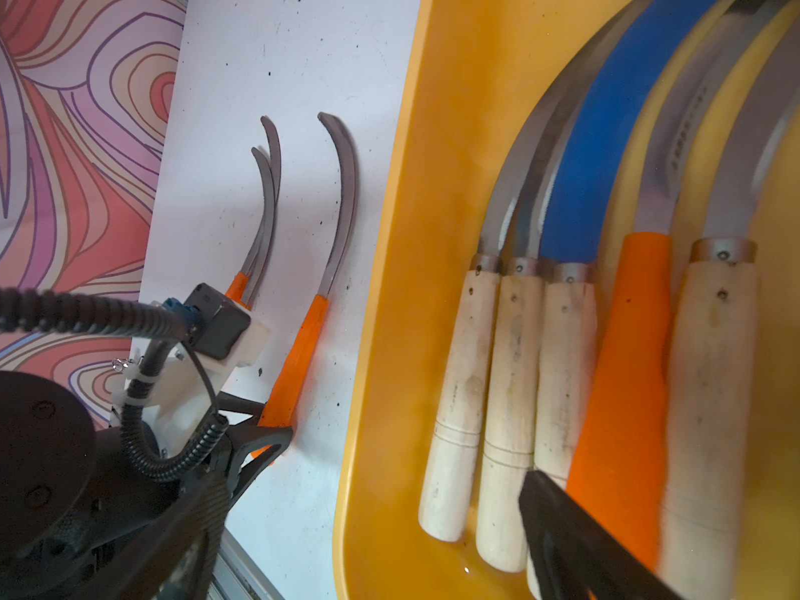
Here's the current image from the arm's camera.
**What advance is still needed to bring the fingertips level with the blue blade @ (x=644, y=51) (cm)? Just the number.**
12.4

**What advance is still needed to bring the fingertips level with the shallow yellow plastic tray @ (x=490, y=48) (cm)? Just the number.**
16.8

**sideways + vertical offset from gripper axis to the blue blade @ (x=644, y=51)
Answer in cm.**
right 12.2, up 11.5

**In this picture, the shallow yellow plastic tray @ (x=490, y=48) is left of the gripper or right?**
right

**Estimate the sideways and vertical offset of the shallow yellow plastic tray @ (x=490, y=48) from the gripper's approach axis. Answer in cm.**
right 6.2, up 12.2

